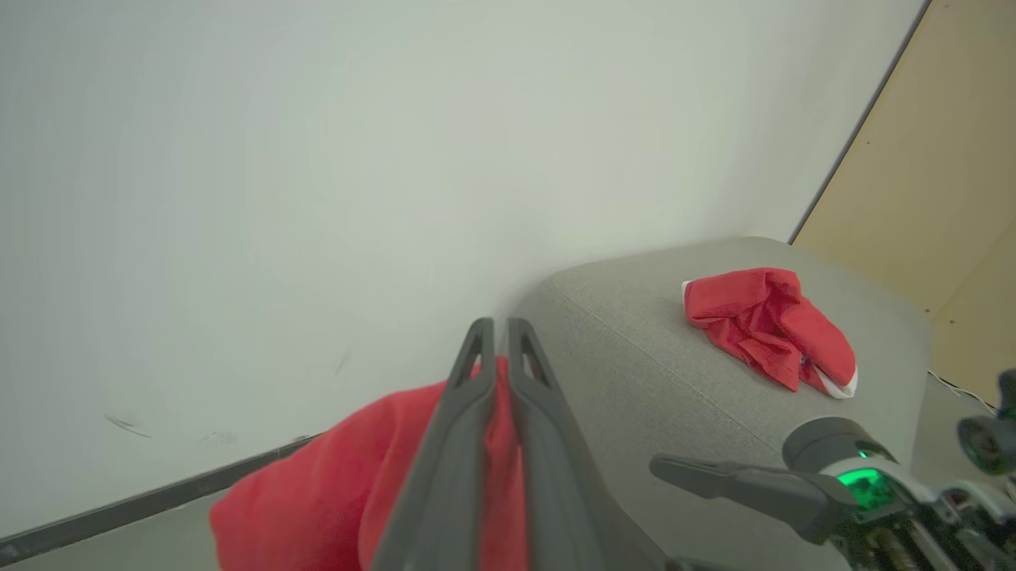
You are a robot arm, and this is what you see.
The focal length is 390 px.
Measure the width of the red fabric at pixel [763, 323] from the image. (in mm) About 114 mm, judging by the image.
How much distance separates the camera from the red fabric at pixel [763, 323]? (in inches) 19.3 in, roughly.
